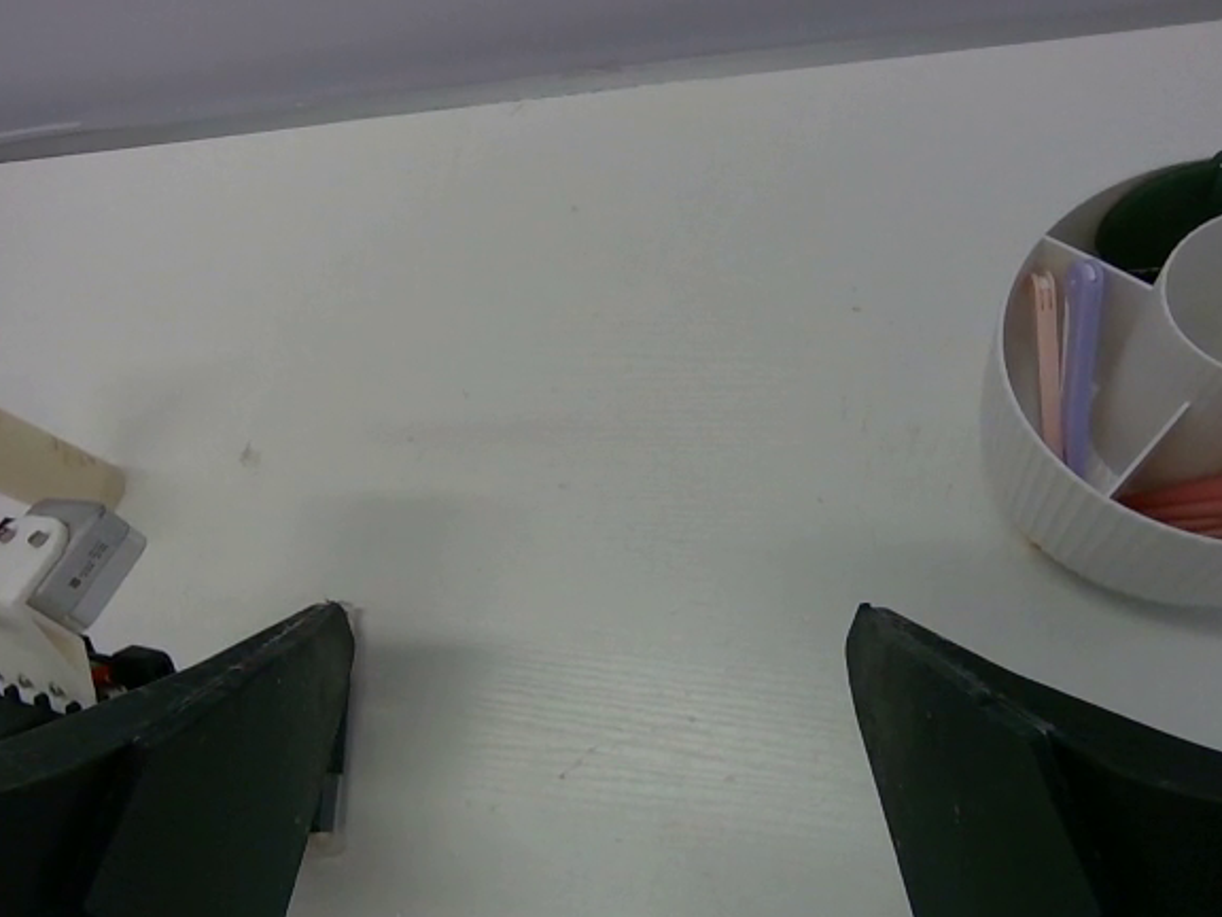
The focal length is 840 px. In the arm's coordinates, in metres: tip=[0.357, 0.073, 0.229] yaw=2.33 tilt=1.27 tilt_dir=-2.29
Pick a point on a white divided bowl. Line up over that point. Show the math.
White divided bowl: pixel (1100, 531)
Spot straight below the gripper: (750, 758)
Offset right in the picture ≈ 0.129 m
Offset up in the picture ≈ 0.062 m
Picture right, in the arm's axes = (cos(yaw), sin(yaw)) = (cos(2.33), sin(2.33)) = (-0.688, 0.725)
Picture up, in the arm's axes = (-sin(yaw), cos(yaw)) = (-0.725, -0.688)
Move = offset right * picture right + offset up * picture up = 0.129 * (-0.688, 0.725) + 0.062 * (-0.725, -0.688) = (-0.134, 0.051) m
New position = tip + move = (0.357, 0.073) + (-0.134, 0.051) = (0.223, 0.124) m
Distance to move = sqrt((-0.134)^2 + 0.051^2) = 0.143 m
Lined up to begin with (within 0.02 m)? 0.143 >= 0.02, so no
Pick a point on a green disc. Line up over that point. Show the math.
Green disc: pixel (1174, 202)
Spot straight below the gripper: (750, 758)
Offset right in the picture ≈ 0.174 m
Offset up in the picture ≈ 0.177 m
Picture right, in the arm's axes = (cos(yaw), sin(yaw)) = (cos(2.33), sin(2.33)) = (-0.688, 0.725)
Picture up, in the arm's axes = (-sin(yaw), cos(yaw)) = (-0.725, -0.688)
Move = offset right * picture right + offset up * picture up = 0.174 * (-0.688, 0.725) + 0.177 * (-0.725, -0.688) = (-0.248, 0.004) m
New position = tip + move = (0.357, 0.073) + (-0.248, 0.004) = (0.109, 0.077) m
Distance to move = sqrt((-0.248)^2 + 0.004^2) = 0.248 m
Lined up to begin with (within 0.02 m)? 0.248 >= 0.02, so no
